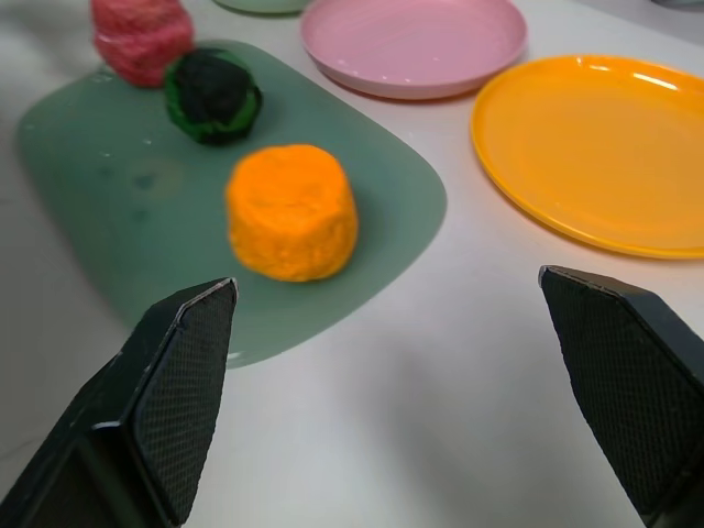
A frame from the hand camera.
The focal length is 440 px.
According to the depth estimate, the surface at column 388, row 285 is 9 inches from the camera.
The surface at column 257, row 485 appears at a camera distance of 7 inches.
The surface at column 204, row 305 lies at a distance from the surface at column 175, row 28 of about 13 inches.
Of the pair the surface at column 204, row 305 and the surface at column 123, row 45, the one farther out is the surface at column 123, row 45.
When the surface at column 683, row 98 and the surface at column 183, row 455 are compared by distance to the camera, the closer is the surface at column 183, row 455.
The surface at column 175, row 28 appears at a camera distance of 13 inches.
